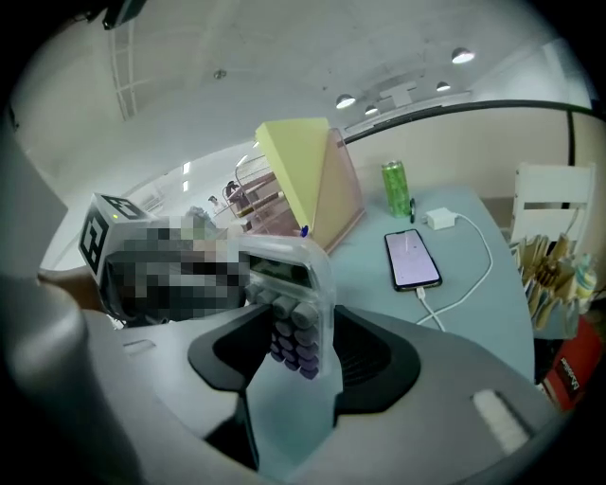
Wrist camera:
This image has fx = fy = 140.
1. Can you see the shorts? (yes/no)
No.
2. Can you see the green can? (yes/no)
Yes.
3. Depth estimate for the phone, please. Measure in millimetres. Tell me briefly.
Measured from the camera, the phone is 220 mm away.
